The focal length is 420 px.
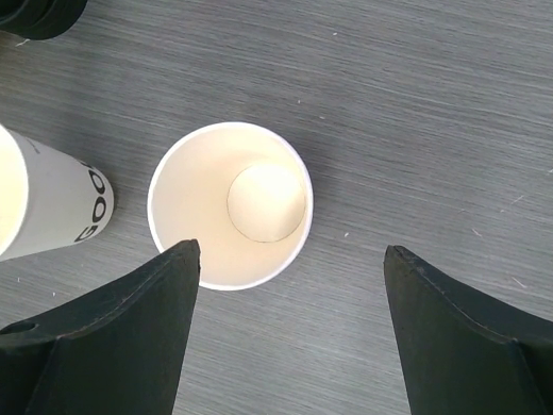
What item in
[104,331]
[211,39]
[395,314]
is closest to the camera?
[104,331]

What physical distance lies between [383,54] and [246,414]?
0.299 meters

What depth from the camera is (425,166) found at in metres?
0.304

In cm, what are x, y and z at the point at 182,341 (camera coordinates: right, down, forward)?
(-2.9, 4.2, 13.2)

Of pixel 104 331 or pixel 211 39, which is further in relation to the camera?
pixel 211 39

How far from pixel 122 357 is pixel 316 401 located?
271mm

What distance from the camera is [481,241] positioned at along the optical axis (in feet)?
0.982

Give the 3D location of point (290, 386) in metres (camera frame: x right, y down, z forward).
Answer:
(0.011, 0.141, 0.326)

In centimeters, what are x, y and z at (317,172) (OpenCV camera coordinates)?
(3.2, -2.6, 31.8)

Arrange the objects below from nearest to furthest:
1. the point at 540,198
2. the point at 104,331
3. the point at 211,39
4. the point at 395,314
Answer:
1. the point at 104,331
2. the point at 395,314
3. the point at 540,198
4. the point at 211,39

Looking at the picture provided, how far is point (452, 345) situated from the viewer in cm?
8.4

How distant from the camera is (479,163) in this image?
298 millimetres

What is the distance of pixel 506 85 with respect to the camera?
29.3cm

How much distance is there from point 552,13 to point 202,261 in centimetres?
29.8

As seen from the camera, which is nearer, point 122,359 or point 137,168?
point 122,359

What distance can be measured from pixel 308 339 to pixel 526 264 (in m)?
0.172

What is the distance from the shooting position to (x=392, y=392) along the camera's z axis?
313 mm

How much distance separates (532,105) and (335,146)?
14.5 centimetres

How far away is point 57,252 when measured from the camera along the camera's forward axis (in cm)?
35.6

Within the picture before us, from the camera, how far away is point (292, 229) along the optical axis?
31.6 cm

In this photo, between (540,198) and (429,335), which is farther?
(540,198)

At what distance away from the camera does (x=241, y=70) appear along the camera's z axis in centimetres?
32.5

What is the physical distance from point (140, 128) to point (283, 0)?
151 mm
